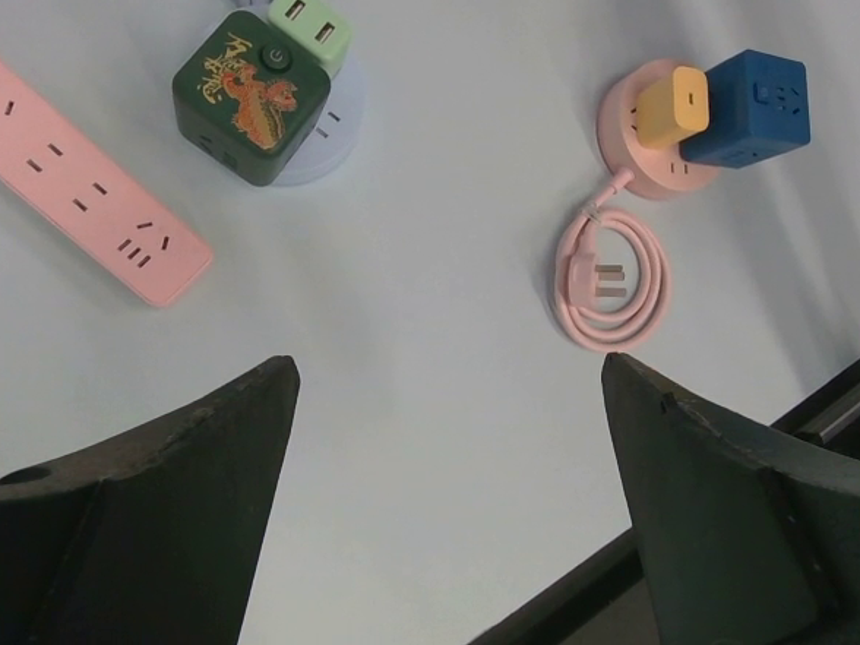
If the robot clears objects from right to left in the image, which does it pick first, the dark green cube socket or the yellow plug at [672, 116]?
the yellow plug

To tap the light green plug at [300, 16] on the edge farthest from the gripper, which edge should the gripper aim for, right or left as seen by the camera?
left

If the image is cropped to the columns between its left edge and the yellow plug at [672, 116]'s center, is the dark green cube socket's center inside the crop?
yes

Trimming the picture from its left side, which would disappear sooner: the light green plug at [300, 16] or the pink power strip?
the pink power strip

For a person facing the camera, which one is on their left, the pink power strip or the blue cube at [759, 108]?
the blue cube

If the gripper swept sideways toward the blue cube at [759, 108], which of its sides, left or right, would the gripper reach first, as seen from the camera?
left

